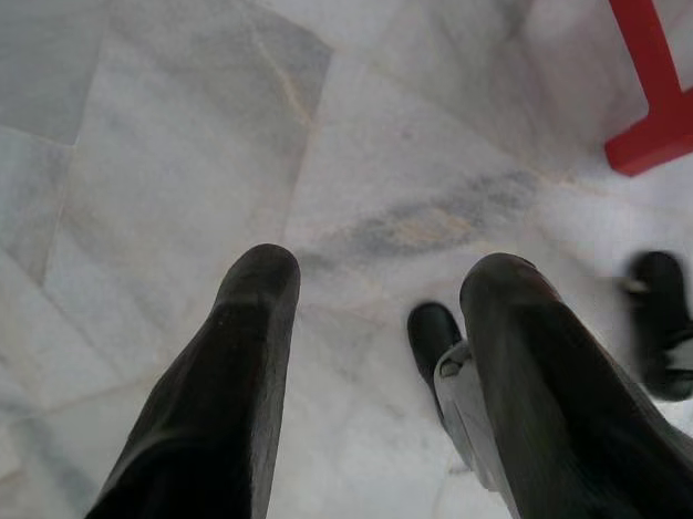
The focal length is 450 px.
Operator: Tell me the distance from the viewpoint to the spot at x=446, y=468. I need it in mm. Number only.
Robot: 648
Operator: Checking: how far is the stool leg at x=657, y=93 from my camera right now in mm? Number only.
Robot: 495
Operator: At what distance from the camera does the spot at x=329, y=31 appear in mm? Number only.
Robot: 628
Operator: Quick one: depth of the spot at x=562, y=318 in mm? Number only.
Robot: 74
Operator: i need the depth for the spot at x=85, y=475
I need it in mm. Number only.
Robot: 682
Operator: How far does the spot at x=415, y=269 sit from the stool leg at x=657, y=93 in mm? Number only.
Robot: 349
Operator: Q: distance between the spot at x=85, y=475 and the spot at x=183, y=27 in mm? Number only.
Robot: 679
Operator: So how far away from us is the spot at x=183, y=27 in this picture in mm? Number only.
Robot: 639
